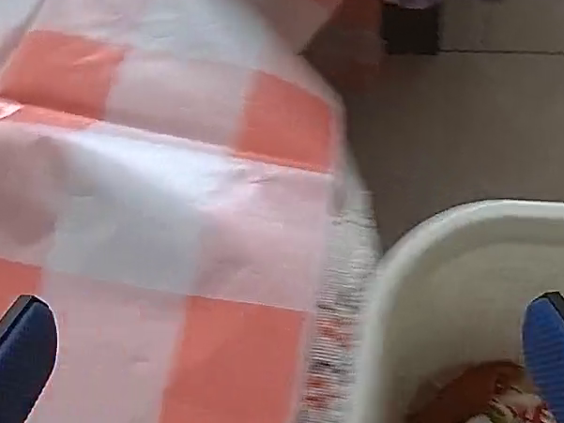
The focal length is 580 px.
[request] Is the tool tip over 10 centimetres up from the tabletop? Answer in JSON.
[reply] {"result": false}
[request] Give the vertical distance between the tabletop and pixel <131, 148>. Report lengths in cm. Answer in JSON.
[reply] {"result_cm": 0.0}
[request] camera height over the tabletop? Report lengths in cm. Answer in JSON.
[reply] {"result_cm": 16.8}
